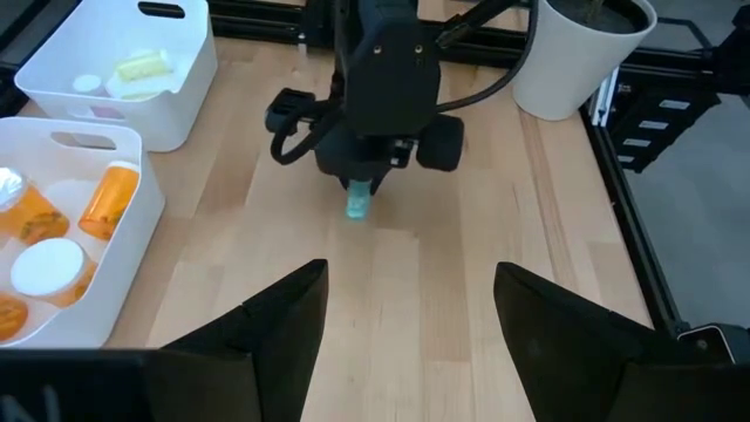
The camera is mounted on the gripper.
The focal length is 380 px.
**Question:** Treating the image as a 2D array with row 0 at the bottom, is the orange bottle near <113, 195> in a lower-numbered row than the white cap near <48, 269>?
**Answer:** No.

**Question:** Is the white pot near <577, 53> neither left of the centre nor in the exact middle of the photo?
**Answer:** Yes.

